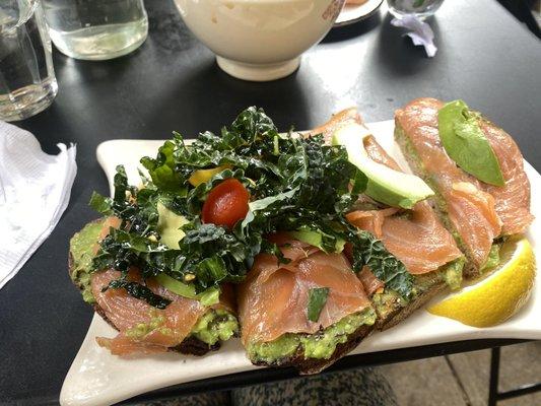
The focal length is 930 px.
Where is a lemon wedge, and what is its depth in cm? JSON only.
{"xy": [494, 289], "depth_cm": 50.3}
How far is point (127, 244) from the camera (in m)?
0.490
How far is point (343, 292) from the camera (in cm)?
48.8
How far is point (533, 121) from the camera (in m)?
0.678
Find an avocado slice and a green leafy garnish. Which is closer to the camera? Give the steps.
Avocado slice: pixel (380, 173), depth ≈ 53.9 cm
Green leafy garnish: pixel (274, 208), depth ≈ 48.9 cm
Depths: 48.9 < 53.9
Closer: green leafy garnish
